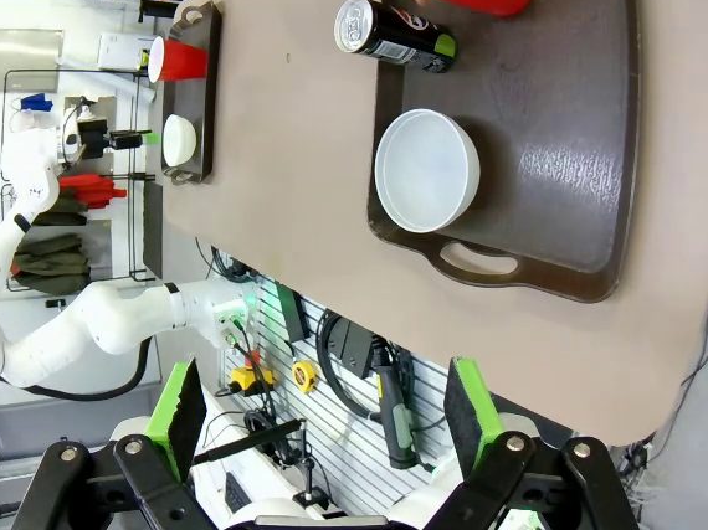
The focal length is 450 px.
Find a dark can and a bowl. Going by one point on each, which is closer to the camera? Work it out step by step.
Dark can: at (370, 27), depth ≈ 35.5 cm
Bowl: at (426, 158), depth ≈ 44.8 cm
Compare the depths: 35.5 < 44.8
Closer: dark can
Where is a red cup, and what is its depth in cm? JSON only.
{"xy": [175, 61], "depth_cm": 81.4}
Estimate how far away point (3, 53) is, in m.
2.93
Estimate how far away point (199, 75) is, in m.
0.87
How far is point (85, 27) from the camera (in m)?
3.31
